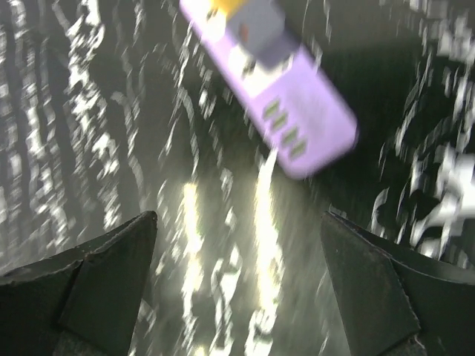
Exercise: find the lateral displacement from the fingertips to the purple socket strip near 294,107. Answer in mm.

Right: 37 mm.

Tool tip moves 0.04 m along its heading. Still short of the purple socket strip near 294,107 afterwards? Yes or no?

Yes.

